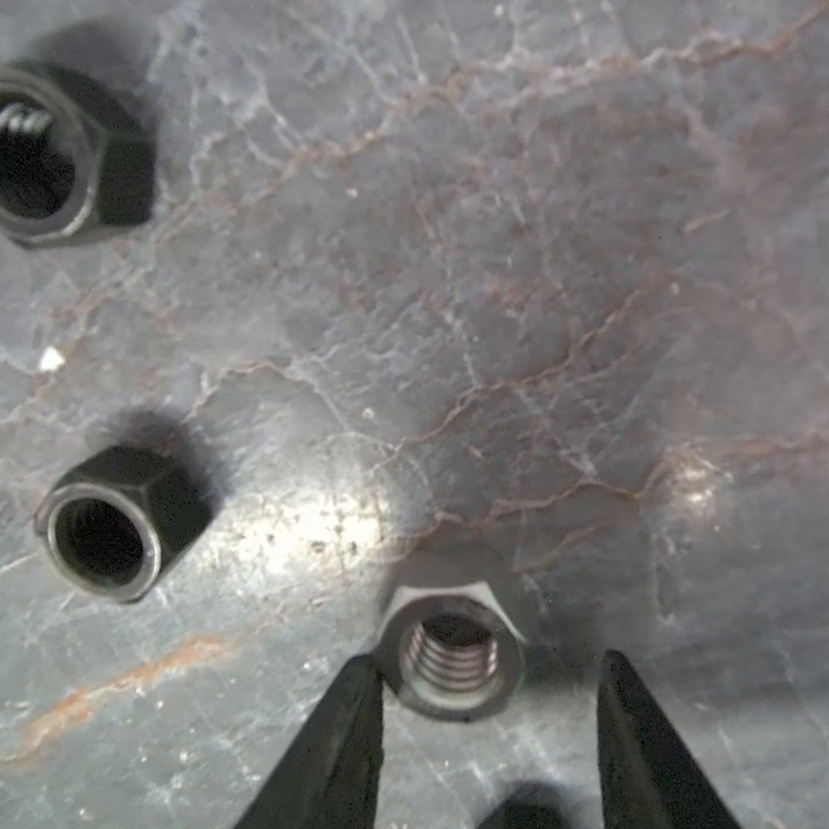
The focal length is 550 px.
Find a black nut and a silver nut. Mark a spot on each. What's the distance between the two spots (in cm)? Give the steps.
Black nut: pixel (84, 169), depth ≈ 7.2 cm
Silver nut: pixel (456, 611), depth ≈ 8.7 cm
Gap in the image plane ≈ 7.6 cm
Depth gap = 8.7 - 7.2 = 1.5 cm
Straight-line distance = √(gap in the image plane² + depth gap²) = √(7.6² + 1.5²) = 7.7 cm
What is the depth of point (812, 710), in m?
0.099
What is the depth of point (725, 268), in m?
0.081
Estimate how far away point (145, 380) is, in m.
0.092
